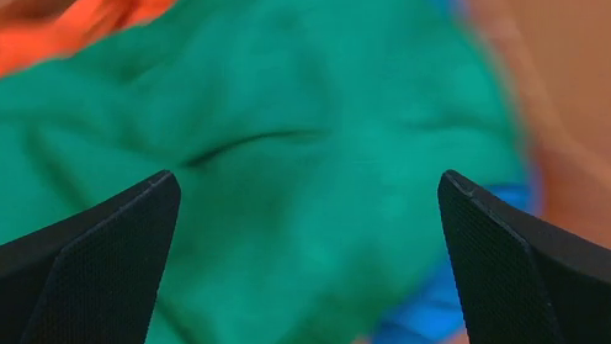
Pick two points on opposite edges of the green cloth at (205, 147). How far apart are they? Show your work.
True size ≈ 16.9 cm
Opposite edges: (116, 36), (357, 336)
Size in the image = √((357 - 116)² + (336 - 36)²) = 385 px
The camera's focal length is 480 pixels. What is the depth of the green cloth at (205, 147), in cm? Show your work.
Distance from the camera = focal length × true size / size in the image = 480 × 16.9 / 385 = 21.1 cm
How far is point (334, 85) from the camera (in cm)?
19.7
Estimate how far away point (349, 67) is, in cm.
19.9
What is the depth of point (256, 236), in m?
0.199
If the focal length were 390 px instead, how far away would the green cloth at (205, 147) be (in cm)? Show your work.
Distance from the camera = focal length × true size / size in the image = 390 × 16.9 / 385 = 17.1 cm
